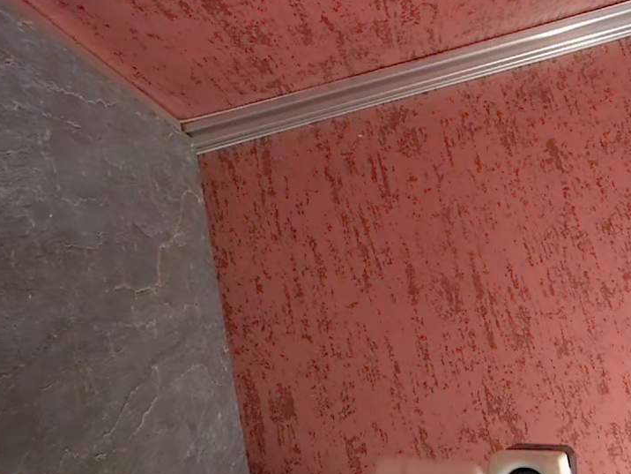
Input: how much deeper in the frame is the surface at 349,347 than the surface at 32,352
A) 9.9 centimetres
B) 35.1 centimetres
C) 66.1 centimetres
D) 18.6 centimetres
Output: B) 35.1 centimetres
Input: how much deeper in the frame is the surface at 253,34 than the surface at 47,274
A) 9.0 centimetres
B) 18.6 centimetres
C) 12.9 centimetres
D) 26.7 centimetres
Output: B) 18.6 centimetres
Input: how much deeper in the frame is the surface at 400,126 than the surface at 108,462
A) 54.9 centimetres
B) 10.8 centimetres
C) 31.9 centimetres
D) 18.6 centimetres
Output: C) 31.9 centimetres
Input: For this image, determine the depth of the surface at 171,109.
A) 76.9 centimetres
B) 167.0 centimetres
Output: A) 76.9 centimetres
